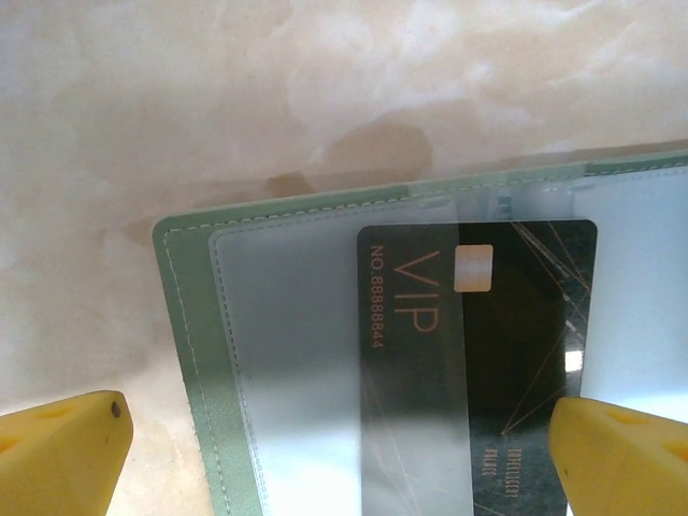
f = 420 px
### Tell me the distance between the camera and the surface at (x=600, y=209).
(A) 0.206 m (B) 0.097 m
B

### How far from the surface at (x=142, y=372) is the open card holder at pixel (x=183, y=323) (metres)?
0.020 m.

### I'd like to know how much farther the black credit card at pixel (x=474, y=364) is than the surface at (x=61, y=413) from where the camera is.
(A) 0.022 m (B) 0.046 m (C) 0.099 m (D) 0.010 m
A

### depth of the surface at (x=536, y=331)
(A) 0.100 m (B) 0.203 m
A

